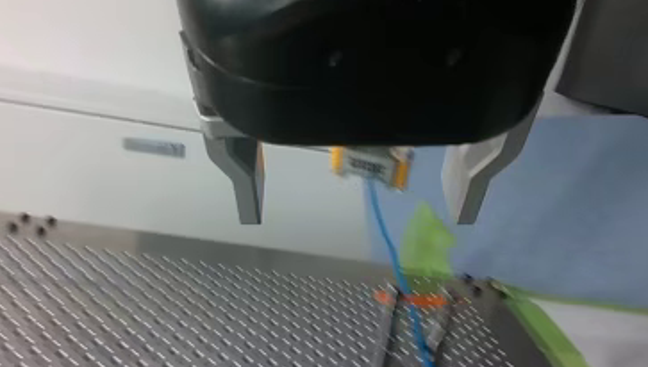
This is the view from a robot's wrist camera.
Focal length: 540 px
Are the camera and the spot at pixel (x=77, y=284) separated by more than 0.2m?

Yes

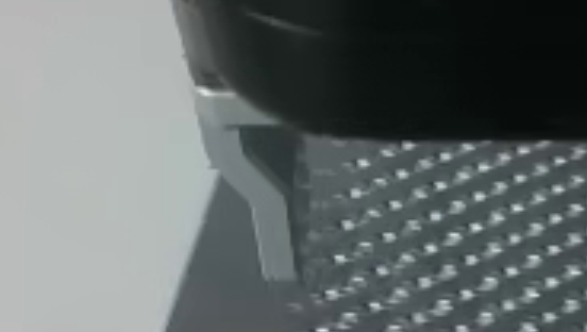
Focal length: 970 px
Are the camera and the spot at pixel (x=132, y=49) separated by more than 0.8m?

No

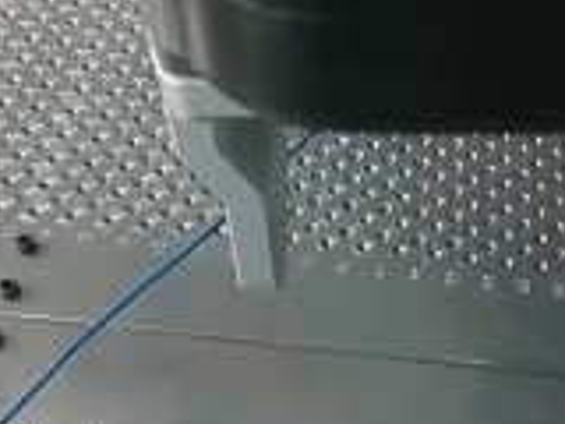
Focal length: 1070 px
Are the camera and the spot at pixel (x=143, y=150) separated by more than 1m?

No

